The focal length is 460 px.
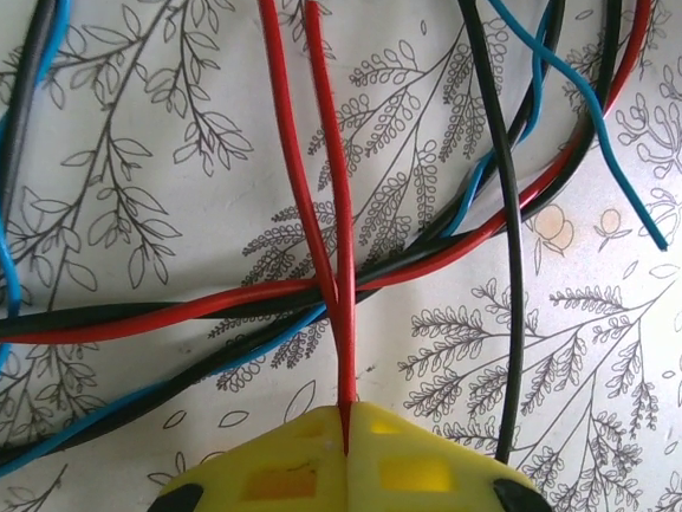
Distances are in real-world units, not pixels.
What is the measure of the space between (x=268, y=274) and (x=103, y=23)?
0.187 ft

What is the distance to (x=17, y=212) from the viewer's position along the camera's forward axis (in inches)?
3.29

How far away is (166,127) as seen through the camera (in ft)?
0.29

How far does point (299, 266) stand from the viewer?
0.10 m

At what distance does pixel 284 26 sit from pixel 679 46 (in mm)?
109

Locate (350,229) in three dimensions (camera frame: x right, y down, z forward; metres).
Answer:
(0.002, -0.005, 0.091)

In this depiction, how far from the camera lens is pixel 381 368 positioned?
108mm

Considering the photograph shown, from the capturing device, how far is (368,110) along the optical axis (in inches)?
3.99

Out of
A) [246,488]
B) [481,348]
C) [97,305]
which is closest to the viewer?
[246,488]

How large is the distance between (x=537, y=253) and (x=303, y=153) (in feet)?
0.21

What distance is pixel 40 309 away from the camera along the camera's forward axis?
86 millimetres

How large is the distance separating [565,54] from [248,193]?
0.09 metres

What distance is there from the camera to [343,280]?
3.49 inches

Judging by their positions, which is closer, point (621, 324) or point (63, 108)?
point (63, 108)

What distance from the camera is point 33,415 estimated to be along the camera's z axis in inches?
3.43

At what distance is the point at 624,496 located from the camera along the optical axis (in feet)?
0.44

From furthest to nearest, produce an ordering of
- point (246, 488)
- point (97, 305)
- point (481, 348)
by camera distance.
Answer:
point (481, 348)
point (97, 305)
point (246, 488)

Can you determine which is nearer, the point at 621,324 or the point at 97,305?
the point at 97,305

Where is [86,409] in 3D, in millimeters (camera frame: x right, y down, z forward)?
(-51, 31, 90)

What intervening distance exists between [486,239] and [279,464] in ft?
0.21

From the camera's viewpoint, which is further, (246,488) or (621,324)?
(621,324)

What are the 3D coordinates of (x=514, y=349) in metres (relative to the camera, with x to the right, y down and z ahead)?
(0.041, 0.022, 0.109)

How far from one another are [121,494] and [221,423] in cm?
2.4
